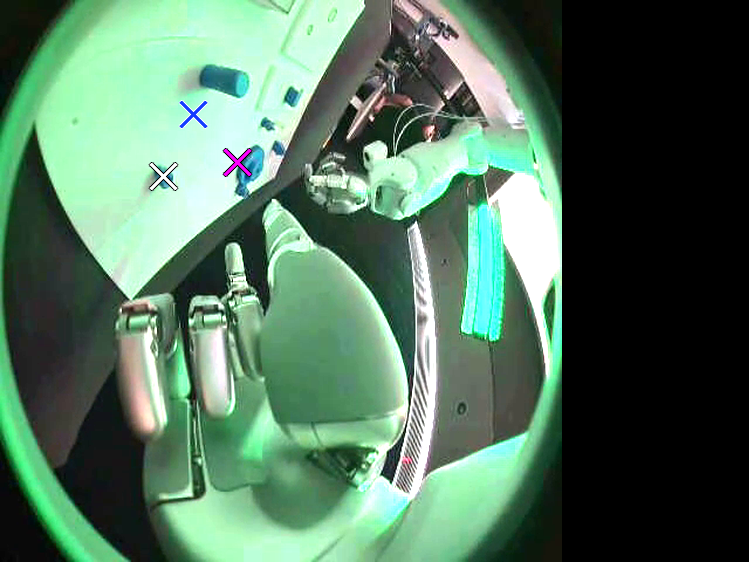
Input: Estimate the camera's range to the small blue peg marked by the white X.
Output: Roughly 9.8 cm
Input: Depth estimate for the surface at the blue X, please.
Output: Roughly 9.4 cm
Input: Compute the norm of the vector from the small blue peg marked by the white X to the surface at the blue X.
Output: Roughly 4.9 cm
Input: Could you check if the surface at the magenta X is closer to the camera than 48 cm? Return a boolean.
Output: True
